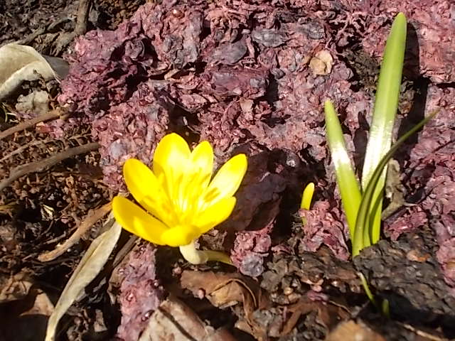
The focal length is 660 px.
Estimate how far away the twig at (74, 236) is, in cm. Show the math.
Endpoints: (42, 262), (110, 205)
Physical span ≈ 3.8 cm
Span in the image = √((110 - 42)² + (262 - 205)²) = 89 px
Distance from the camera = focal length × physical span / span in the image = 660 × 3.8 / 89 = 28.2 cm
